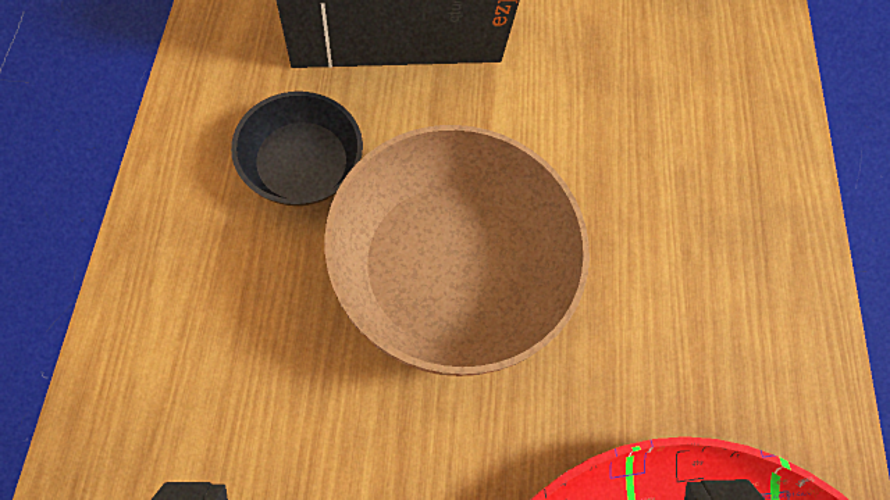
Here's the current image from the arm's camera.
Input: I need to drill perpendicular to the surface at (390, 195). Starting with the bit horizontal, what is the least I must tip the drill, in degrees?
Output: 44°
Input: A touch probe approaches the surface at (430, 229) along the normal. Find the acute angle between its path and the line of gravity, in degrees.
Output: 0°
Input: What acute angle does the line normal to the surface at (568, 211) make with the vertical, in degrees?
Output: 83°
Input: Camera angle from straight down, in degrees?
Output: 21°
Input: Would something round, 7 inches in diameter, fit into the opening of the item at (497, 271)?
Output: no
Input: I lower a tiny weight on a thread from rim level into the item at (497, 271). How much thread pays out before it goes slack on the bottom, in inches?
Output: 1 inch
